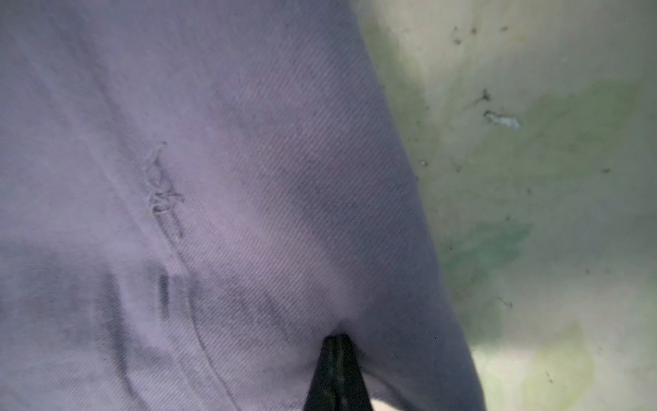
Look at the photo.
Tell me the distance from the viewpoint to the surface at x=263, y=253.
It's roughly 8.7 centimeters from the lens.
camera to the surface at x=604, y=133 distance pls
7.5 centimeters, roughly.
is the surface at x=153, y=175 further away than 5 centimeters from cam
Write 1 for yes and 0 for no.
1
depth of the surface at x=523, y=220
The surface at x=523, y=220 sits about 8.5 centimeters away.
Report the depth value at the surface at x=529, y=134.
The camera is 7.9 centimeters from the surface at x=529, y=134.
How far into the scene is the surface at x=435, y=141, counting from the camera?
It's 8.6 centimeters away.
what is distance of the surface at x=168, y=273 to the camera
Estimated at 8.9 centimeters.
